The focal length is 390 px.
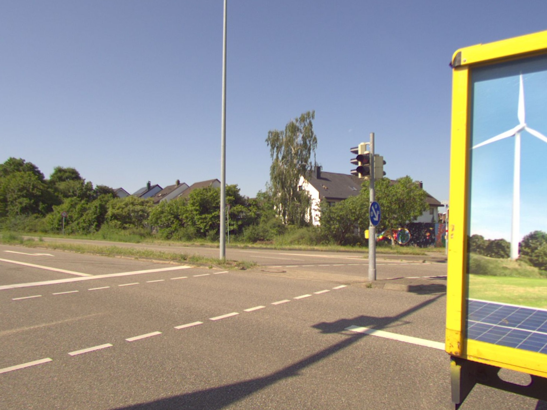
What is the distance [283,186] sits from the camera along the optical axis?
3911 cm

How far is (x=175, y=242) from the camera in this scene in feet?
105

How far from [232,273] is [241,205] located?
26.1 meters

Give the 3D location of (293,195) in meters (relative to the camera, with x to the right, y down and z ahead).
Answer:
(1.94, -0.90, 39.97)

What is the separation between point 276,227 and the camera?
3401cm

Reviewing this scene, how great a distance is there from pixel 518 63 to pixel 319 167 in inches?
1550

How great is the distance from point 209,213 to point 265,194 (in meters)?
6.36

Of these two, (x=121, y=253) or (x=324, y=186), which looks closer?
(x=121, y=253)

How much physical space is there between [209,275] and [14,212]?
197ft

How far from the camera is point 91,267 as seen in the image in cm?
1194

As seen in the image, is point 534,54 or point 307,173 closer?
point 534,54

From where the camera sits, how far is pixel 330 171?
227cm

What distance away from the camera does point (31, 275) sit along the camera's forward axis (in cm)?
1024

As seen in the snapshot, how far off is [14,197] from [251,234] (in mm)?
44541

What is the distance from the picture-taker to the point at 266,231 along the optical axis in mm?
33262

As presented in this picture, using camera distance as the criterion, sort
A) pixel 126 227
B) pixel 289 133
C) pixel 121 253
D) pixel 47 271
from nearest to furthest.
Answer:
pixel 47 271, pixel 121 253, pixel 289 133, pixel 126 227

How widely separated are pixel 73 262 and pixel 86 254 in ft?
10.7

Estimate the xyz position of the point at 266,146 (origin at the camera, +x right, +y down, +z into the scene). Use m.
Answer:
(-0.76, -5.81, 40.21)

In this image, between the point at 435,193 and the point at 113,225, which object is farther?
the point at 113,225

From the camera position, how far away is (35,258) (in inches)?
590

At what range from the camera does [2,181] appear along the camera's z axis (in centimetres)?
6152

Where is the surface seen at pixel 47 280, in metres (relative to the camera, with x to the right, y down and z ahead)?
(-5.49, 1.78, 9.23)

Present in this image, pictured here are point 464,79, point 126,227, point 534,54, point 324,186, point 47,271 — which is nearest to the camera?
point 534,54
